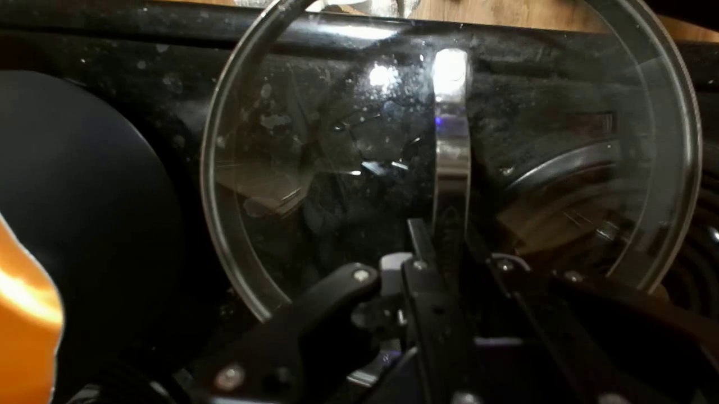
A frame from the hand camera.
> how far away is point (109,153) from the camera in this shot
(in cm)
It's about 25.8 centimeters away.
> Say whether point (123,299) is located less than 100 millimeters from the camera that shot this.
Nope.
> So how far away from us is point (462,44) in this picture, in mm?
The depth is 205 millimeters.
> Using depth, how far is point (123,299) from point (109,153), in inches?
Just about 3.6 inches.
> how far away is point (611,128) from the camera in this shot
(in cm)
Looks like 20.0 centimeters.
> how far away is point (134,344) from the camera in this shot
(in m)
Somewhere near 0.374 meters.
